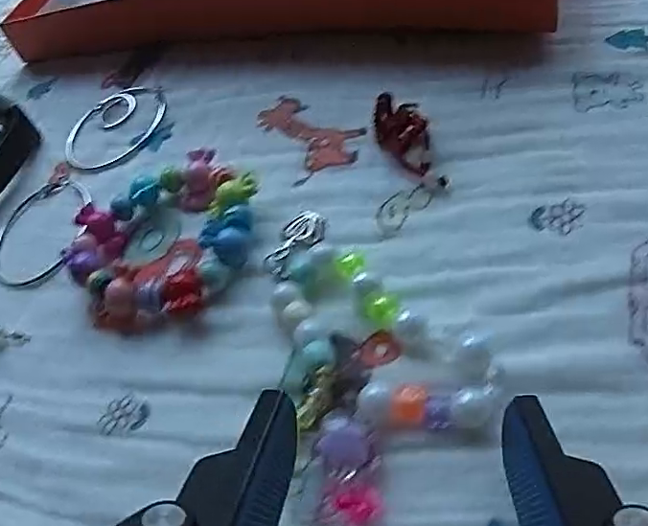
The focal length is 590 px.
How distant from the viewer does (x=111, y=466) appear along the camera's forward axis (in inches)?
5.94

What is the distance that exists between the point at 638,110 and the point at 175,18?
200 millimetres

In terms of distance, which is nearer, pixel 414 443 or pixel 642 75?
pixel 414 443

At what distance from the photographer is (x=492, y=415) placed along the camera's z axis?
133 mm

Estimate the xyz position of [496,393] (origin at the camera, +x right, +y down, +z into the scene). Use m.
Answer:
(0.040, 0.031, 0.134)

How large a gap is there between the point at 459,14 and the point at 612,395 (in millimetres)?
150

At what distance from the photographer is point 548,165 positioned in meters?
0.172

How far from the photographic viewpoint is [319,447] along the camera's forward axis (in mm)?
138

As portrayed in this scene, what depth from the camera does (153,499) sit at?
142 mm

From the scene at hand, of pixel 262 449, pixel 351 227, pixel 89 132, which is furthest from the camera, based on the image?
pixel 89 132

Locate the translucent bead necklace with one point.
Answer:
(355, 404)

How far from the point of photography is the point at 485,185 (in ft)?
0.569

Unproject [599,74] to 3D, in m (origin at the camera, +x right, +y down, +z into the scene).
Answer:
(0.098, -0.069, 0.189)

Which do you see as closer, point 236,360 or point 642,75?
point 236,360

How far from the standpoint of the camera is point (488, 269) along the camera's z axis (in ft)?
0.514

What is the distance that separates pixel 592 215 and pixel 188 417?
0.128m

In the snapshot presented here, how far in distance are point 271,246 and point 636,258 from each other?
4.24 inches

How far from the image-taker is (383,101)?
18.5cm
